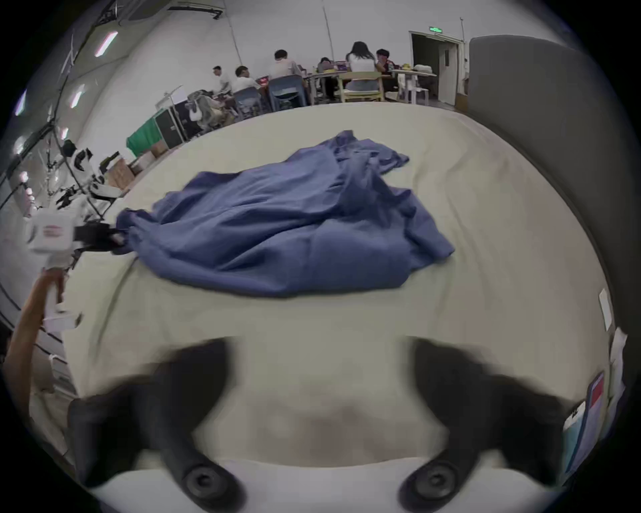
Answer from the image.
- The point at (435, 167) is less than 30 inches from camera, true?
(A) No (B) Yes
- (B)
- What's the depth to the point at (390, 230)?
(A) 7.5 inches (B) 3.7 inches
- (A)
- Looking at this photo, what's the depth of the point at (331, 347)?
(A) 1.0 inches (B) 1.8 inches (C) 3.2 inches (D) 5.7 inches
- (D)
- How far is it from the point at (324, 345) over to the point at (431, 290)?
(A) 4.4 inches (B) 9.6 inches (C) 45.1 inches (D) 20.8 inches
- (A)
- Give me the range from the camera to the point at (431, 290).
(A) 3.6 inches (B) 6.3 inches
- (B)
